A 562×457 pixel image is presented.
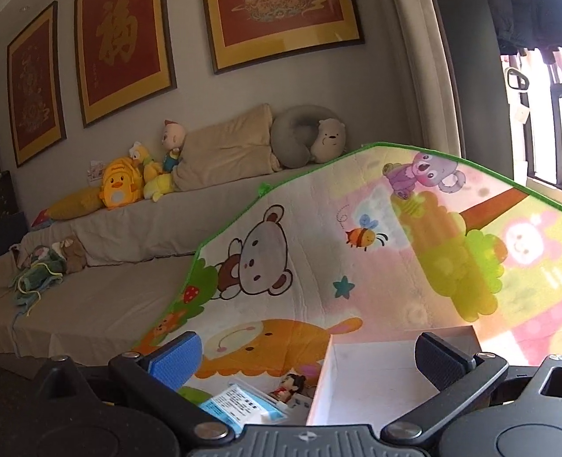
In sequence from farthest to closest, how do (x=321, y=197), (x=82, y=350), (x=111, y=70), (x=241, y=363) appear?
(x=111, y=70) > (x=82, y=350) > (x=321, y=197) > (x=241, y=363)

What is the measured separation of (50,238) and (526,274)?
2.175 metres

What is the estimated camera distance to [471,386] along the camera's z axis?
6.3 cm

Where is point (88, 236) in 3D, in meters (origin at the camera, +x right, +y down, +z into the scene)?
(-1.056, 0.022, 1.567)

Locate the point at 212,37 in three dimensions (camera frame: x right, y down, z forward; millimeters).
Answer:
(-345, -926, 1367)

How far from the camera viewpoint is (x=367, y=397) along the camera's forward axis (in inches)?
14.63

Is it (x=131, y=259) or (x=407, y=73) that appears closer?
(x=407, y=73)

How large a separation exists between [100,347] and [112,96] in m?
1.352

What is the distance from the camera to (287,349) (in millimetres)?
519

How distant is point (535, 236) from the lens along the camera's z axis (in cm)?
42.6

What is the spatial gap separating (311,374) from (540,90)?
3560 millimetres

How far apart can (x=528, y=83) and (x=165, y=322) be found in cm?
180.3

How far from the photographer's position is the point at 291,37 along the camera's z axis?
1.291 m

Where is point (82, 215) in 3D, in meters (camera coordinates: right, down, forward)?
(-1.116, -0.093, 1.600)

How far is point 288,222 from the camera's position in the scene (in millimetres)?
747

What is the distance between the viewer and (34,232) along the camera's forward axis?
5.634 ft

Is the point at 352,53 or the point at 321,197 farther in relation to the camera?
the point at 352,53

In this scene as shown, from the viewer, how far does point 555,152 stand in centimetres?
237.8

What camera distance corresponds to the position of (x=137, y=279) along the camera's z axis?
1.224 meters

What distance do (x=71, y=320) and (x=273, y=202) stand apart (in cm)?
87.1

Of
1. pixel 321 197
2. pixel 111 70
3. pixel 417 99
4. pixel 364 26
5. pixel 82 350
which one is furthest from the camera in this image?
pixel 111 70

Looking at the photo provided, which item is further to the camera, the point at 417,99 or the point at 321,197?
the point at 417,99

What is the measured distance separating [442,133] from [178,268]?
1032 mm
